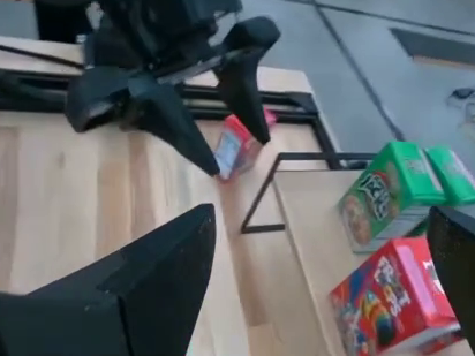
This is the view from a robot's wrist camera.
Q1. Can you estimate how wide the green cereal box at 385,203 actually is?
[1] 8.2 centimeters
[2] 16.0 centimeters
A1. [1] 8.2 centimeters

Q2. The green cereal box at 385,203 vs the red box at 393,311, which is nearer the lens?
[1] the green cereal box
[2] the red box
A2. [2] the red box

